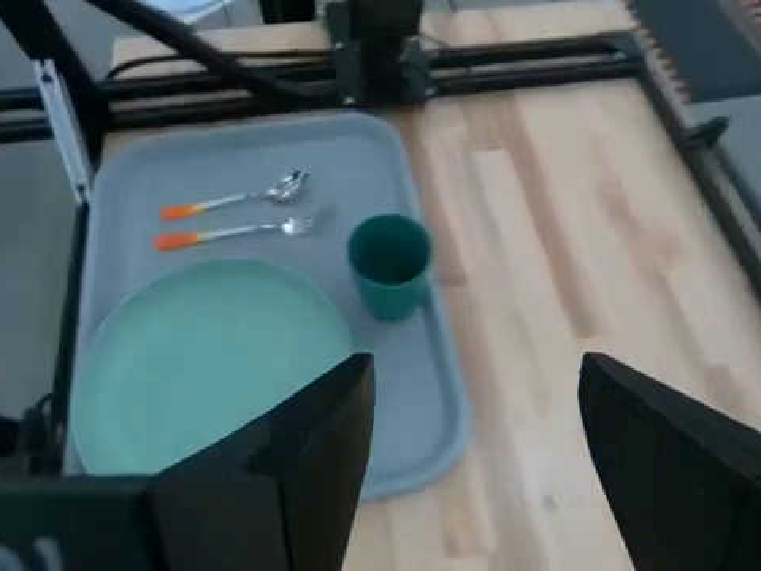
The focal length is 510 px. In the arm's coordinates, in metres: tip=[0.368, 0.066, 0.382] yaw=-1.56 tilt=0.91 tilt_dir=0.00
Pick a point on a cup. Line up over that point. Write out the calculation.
Cup: pixel (390, 260)
Going straight down, the gripper lands at: (434, 546)
Gap right in the picture ≈ -0.047 m
Gap up in the picture ≈ 0.262 m
Picture right, in the arm's axes = (cos(yaw), sin(yaw)) = (cos(-1.56), sin(-1.56)) = (0.011, -1.000)
Picture up, in the arm's axes = (-sin(yaw), cos(yaw)) = (1.000, 0.011)
Move = gap right × picture right + gap up × picture up = -0.047 × (0.011, -1.000) + 0.262 × (1.000, 0.011) = (0.261, 0.050) m
New position = tip + move = (0.368, 0.066) + (0.261, 0.050) = (0.629, 0.116) m
Distance to move = √(0.261² + 0.050²) = 0.266 m
Lined up to begin with (within 0.02 m)? 0.266 ≥ 0.02, so no
